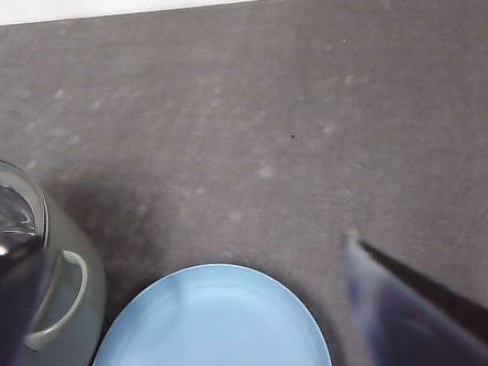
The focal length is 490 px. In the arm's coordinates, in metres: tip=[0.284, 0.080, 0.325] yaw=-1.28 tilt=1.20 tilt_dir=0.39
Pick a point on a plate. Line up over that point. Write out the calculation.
Plate: at (243, 329)
Where the gripper would land: below the picture
Offset right in the picture ≈ -0.026 m
Offset up in the picture ≈ 0.130 m
Picture right, in the arm's axes = (cos(yaw), sin(yaw)) = (cos(-1.28), sin(-1.28)) = (0.287, -0.958)
Picture up, in the arm's axes = (-sin(yaw), cos(yaw)) = (0.958, 0.287)
Move = offset right × picture right + offset up × picture up = -0.026 × (0.287, -0.958) + 0.130 × (0.958, 0.287) = (0.117, 0.062) m
New position = tip + move = (0.284, 0.080) + (0.117, 0.062) = (0.401, 0.142) m
Length of the move = √(0.117² + 0.062²) = 0.132 m
Already lined up (within 0.02 m)? 0.132 ≥ 0.02, so no
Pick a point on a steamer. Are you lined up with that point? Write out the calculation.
Steamer: at (71, 312)
Where the gripper would land: below the picture
Offset right in the picture ≈ -0.132 m
Offset up in the picture ≈ 0.097 m
Picture right, in the arm's axes = (cos(yaw), sin(yaw)) = (cos(-1.28), sin(-1.28)) = (0.287, -0.958)
Picture up, in the arm's axes = (-sin(yaw), cos(yaw)) = (0.958, 0.287)
Move = offset right × picture right + offset up × picture up = -0.132 × (0.287, -0.958) + 0.097 × (0.958, 0.287) = (0.055, 0.154) m
New position = tip + move = (0.284, 0.080) + (0.055, 0.154) = (0.339, 0.234) m
Length of the move = √(0.055² + 0.154²) = 0.164 m
Lined up (within 0.02 m)? 0.164 ≥ 0.02, so no
